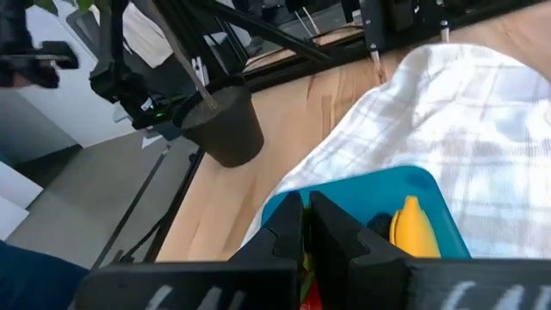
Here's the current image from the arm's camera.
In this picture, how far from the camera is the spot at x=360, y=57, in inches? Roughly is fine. about 20 in
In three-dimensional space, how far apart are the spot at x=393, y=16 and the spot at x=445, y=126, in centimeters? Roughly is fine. about 25 cm
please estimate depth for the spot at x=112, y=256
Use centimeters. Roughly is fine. about 176 cm
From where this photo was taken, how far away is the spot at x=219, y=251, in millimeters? about 325 mm
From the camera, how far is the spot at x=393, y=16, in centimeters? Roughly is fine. about 44 cm
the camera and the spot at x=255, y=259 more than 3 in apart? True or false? false
